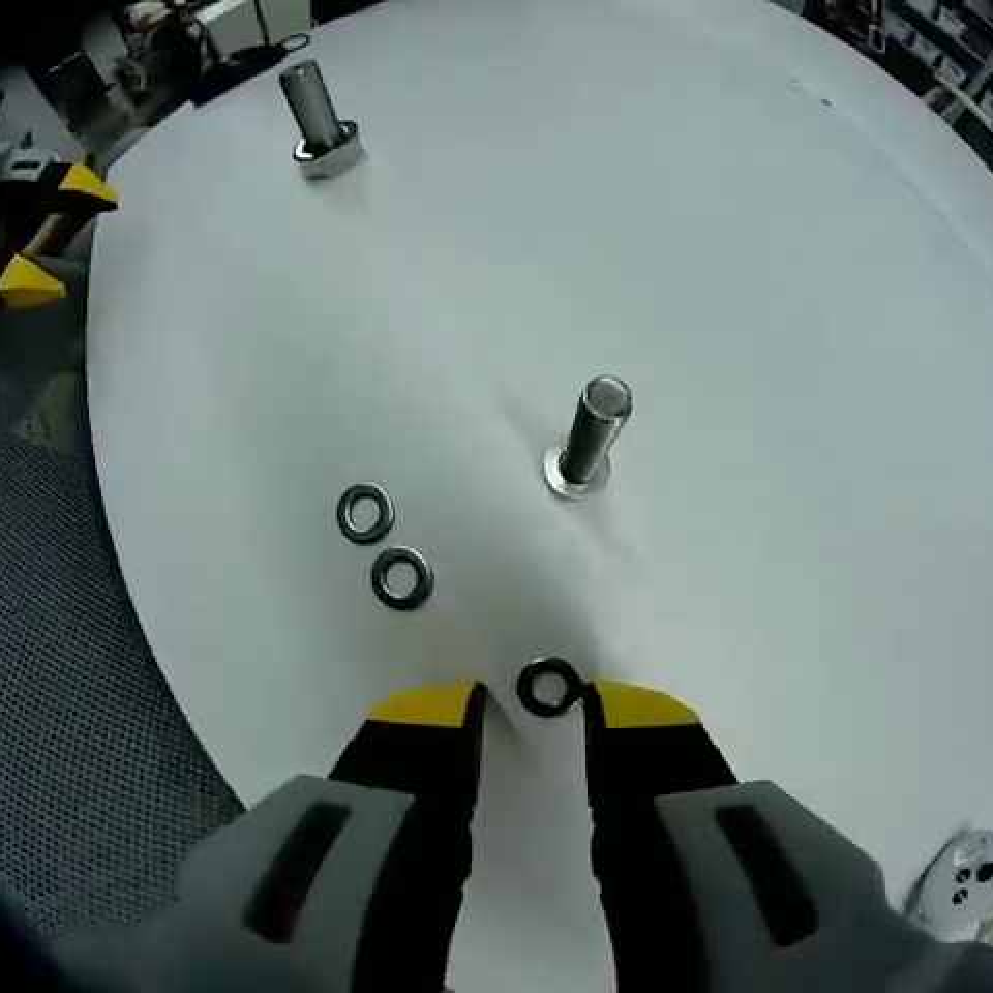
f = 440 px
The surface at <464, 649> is 0 cm above the table.
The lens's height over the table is 13 cm.
